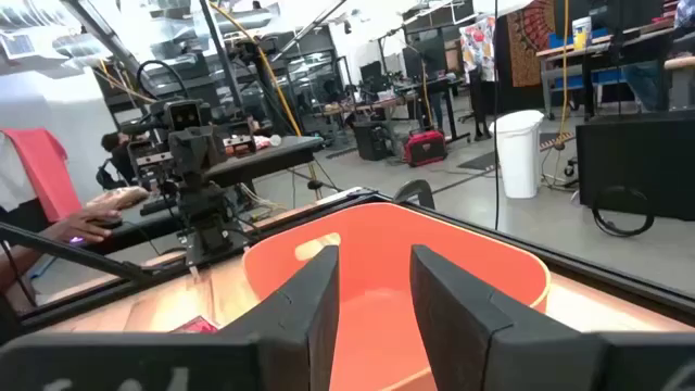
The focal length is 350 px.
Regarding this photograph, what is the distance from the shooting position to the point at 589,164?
216.7 centimetres

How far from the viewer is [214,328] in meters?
0.473

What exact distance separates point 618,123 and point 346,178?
109.29 inches

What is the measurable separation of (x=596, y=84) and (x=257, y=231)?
333.9 centimetres

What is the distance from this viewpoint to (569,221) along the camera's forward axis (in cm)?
213.9

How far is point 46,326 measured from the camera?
2.021 feet

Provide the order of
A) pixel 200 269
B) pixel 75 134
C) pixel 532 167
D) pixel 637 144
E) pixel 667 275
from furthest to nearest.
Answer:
pixel 75 134, pixel 532 167, pixel 637 144, pixel 667 275, pixel 200 269

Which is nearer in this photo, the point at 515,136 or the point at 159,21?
the point at 515,136

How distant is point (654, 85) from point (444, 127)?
2676 mm

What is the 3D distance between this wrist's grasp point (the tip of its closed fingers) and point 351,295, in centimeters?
34.9

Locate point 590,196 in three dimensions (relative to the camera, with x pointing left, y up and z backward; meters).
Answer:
(-1.527, 0.007, -2.186)

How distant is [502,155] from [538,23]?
2.885m

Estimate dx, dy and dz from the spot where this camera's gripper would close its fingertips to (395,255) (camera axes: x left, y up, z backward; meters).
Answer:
(-0.049, -0.051, -0.312)

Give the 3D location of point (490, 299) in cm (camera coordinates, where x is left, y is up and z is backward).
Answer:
(-2.9, -2.0, -7.0)

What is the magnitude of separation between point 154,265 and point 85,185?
433.1 centimetres

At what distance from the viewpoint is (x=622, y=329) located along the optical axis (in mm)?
324

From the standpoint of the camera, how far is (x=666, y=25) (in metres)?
2.240

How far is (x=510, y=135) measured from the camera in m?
2.604

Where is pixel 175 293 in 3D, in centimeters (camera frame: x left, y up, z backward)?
(29.9, -17.0, -61.6)

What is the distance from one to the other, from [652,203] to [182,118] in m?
2.332

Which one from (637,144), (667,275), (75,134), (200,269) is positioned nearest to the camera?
(200,269)

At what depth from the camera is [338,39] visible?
16.764ft

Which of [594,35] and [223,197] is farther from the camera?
[594,35]

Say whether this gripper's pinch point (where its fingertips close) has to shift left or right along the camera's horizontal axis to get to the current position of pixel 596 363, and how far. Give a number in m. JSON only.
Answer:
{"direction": "right", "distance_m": 0.017}

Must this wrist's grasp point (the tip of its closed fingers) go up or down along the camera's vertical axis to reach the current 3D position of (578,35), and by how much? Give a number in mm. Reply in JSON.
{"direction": "up", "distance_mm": 1131}

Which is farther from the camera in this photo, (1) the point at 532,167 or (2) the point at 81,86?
(2) the point at 81,86

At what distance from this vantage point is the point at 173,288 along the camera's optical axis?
63.9 cm
